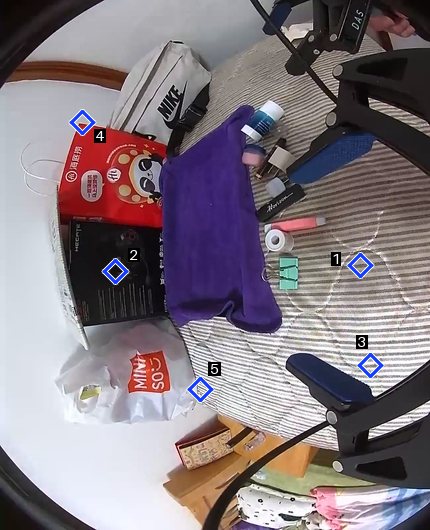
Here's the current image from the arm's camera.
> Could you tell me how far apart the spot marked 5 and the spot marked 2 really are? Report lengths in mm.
324 millimeters
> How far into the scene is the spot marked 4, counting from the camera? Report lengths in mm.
321 millimeters
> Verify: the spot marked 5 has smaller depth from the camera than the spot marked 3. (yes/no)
no
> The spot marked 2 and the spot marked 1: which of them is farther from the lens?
the spot marked 2
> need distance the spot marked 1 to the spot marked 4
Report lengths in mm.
666 millimeters
